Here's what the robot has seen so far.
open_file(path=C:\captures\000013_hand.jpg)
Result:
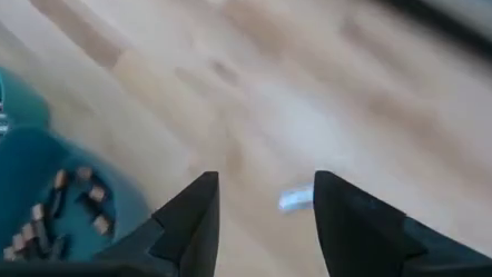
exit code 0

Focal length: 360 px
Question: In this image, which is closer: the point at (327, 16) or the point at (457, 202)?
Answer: point at (457, 202)

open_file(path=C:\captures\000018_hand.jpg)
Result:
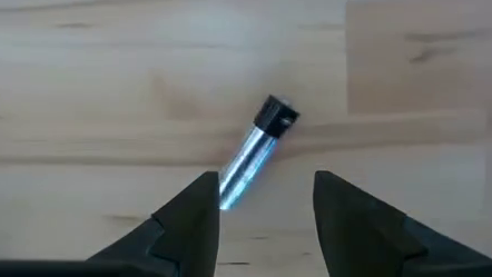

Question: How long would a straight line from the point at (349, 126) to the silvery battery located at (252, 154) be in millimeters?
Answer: 40

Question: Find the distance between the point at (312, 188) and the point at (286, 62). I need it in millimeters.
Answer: 53

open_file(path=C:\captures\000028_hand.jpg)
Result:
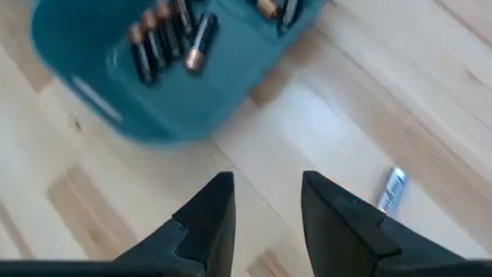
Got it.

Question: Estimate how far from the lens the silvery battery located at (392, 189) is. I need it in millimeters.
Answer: 251

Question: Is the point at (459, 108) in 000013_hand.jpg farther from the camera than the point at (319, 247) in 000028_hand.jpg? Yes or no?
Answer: yes

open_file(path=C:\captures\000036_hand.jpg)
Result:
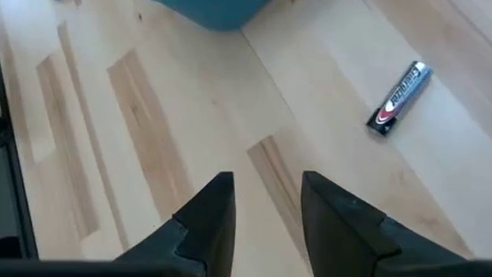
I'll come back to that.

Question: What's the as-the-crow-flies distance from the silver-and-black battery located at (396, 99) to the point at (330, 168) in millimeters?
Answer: 59

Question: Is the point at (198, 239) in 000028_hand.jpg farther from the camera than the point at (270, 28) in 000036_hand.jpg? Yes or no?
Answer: no

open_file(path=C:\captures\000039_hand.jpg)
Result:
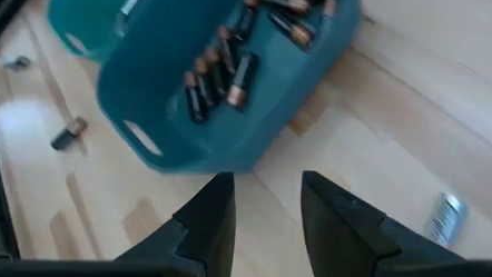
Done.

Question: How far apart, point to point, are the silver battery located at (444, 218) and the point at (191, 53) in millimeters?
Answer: 240

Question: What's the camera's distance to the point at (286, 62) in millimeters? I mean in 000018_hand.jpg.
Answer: 144

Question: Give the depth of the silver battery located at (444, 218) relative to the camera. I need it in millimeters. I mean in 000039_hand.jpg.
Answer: 209

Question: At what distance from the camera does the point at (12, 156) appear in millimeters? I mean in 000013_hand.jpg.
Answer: 321

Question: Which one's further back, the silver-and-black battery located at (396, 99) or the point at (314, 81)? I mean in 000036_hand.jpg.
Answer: point at (314, 81)

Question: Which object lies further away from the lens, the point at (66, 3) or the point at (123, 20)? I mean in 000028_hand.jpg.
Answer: point at (123, 20)

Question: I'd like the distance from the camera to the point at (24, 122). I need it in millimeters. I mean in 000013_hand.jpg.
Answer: 351

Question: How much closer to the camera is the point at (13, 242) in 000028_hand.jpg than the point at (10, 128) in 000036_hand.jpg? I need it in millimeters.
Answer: 107

